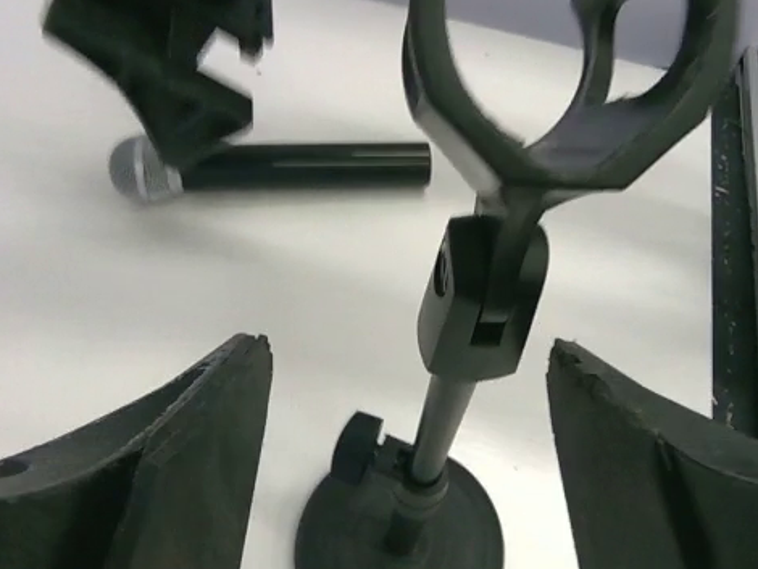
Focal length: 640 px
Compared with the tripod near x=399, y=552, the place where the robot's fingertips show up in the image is higher.
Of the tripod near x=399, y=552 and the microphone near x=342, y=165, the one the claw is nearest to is the tripod.
